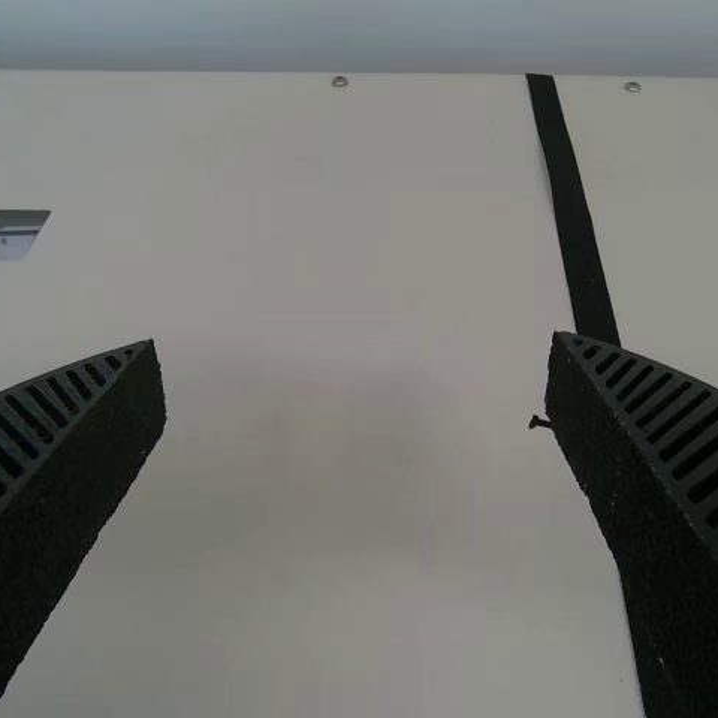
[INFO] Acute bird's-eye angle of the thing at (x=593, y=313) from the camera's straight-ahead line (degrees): 8
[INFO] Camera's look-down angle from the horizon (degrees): 53
